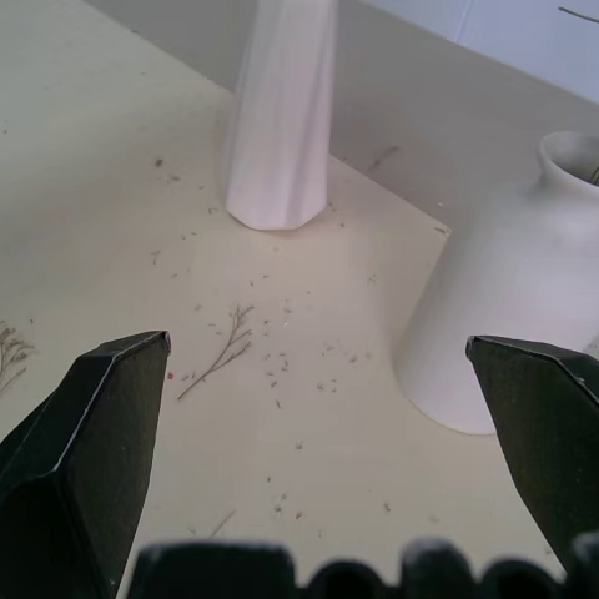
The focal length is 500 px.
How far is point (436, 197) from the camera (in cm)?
39.6
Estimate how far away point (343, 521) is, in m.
0.212
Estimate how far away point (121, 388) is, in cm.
7.7
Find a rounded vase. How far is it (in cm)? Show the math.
Pixel: (512, 301)
Endpoints: (466, 225), (592, 341)
Size in pixels = √((592 - 466)² + (341 - 225)²) = 171 px
Physical size ≈ 6.7 cm
Distance from the camera = focal length · physical size / size in pixels = 500 · 6.7 / 171 = 19.6 cm
